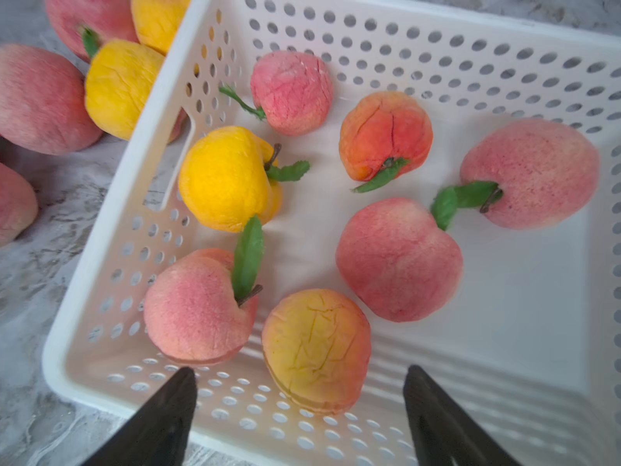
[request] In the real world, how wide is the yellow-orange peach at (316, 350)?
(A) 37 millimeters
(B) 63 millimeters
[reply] (B) 63 millimeters
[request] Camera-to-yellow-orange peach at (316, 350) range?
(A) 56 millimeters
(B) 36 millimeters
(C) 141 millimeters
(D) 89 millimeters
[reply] (C) 141 millimeters
